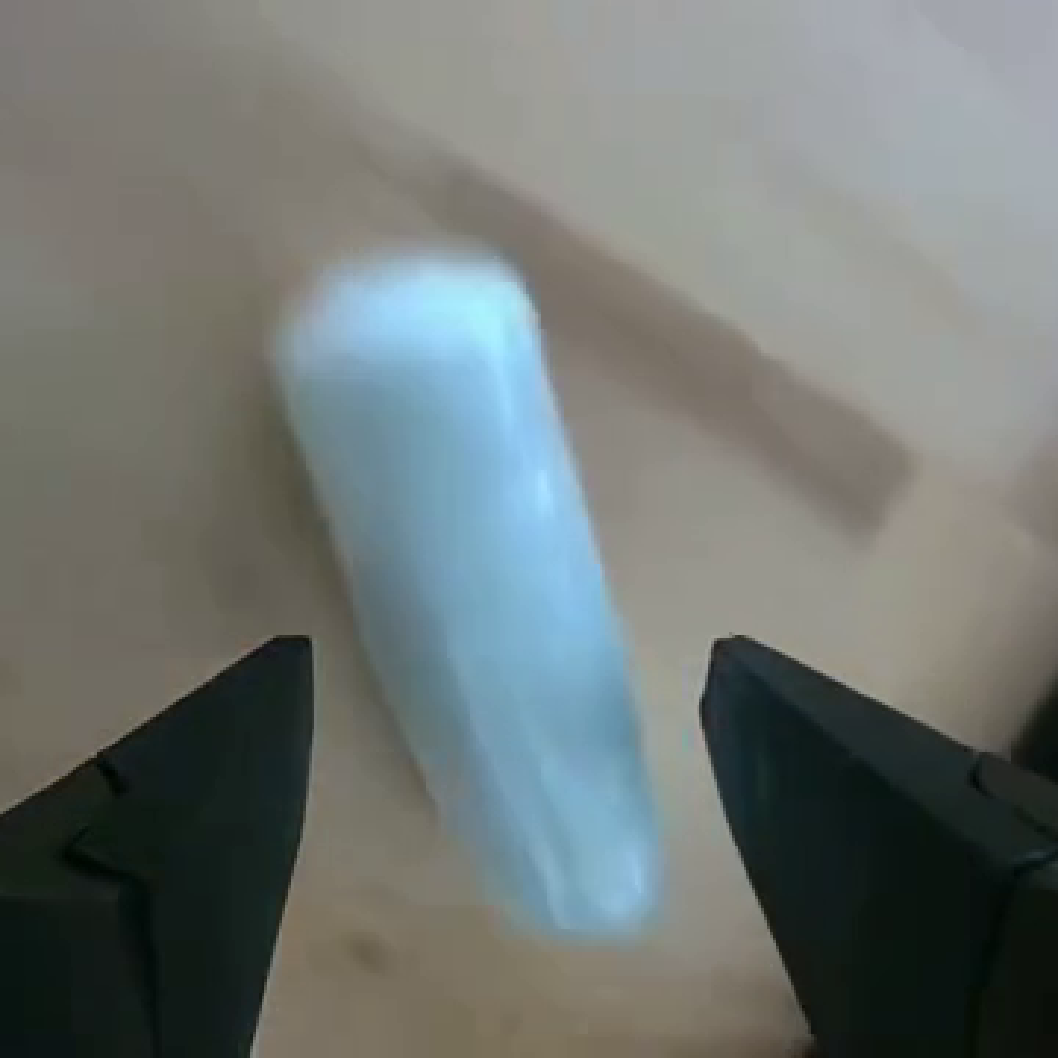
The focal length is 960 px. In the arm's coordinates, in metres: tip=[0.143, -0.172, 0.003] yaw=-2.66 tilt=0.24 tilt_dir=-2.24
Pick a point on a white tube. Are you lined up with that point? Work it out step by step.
White tube: at (462, 589)
Spot straight below the gripper: (522, 675)
Offset right in the picture ≈ -0.007 m
Offset up in the picture ≈ 0.010 m
Picture right, in the arm's axes = (cos(yaw), sin(yaw)) = (cos(-2.66), sin(-2.66)) = (-0.886, -0.463)
Picture up, in the arm's axes = (-sin(yaw), cos(yaw)) = (0.463, -0.886)
Move = offset right · picture right + offset up · picture up = -0.007 · (-0.886, -0.463) + 0.010 · (0.463, -0.886) = (0.011, -0.006) m
Goal = tip + move = (0.143, -0.172) + (0.011, -0.006) = (0.154, -0.178) m
Length of the move = √(0.011² + (-0.006)²) = 0.013 m
Lined up (within 0.02 m)? 0.013 < 0.02, so yes
